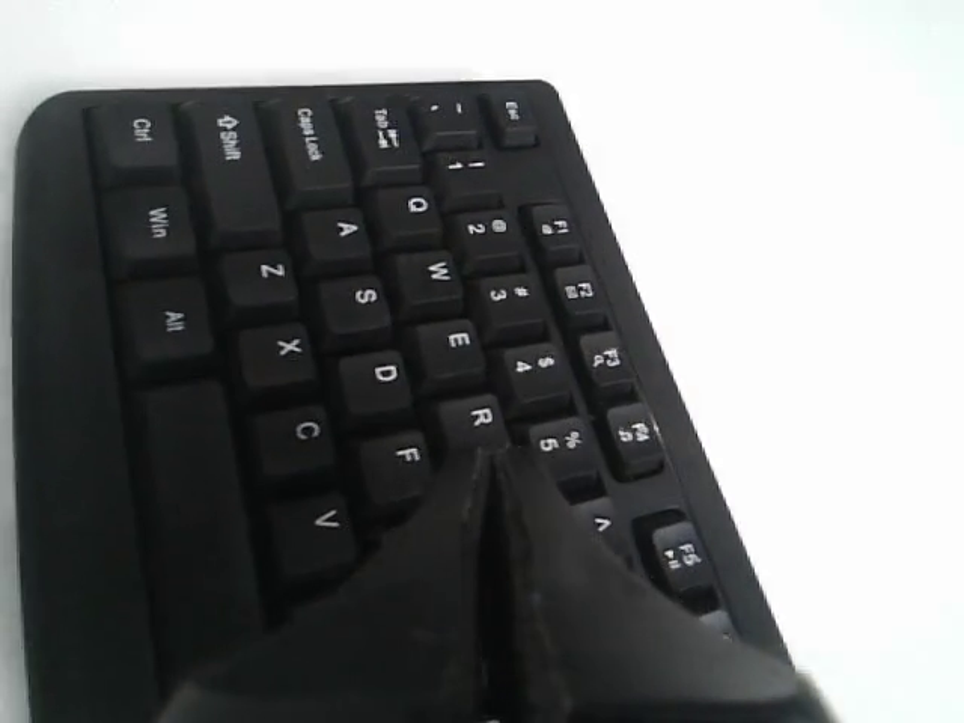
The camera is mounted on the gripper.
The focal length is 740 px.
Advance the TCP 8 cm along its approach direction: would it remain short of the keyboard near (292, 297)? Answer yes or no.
No.
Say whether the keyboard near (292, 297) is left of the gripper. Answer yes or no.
Yes.
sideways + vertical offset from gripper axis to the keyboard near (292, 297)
Left 4.2 cm; up 2.3 cm.
